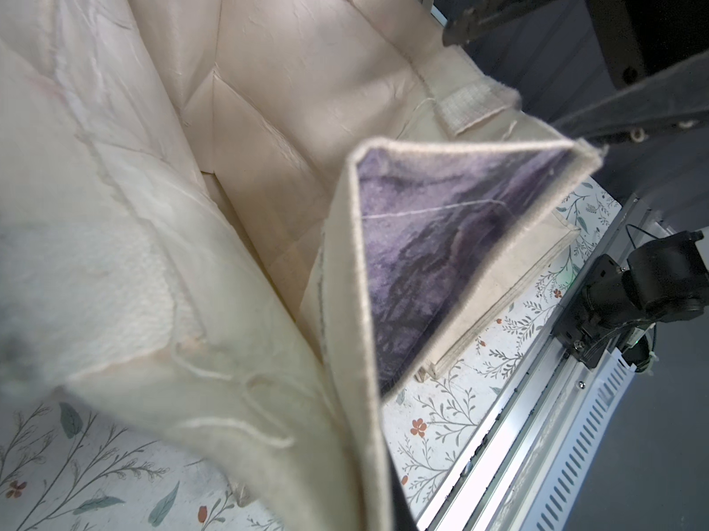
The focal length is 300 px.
Query: quick q: the point at (x=675, y=429) farther from cam than the point at (x=389, y=469)?
Result: Yes
Query: Give the depth of the point at (x=626, y=425) relative to the camera. Answer in centimeters.
Result: About 39.7 centimeters
Query: Tell me the distance from the viewpoint to the point at (x=586, y=167). Answer in centimeters.
Result: About 7.9 centimeters
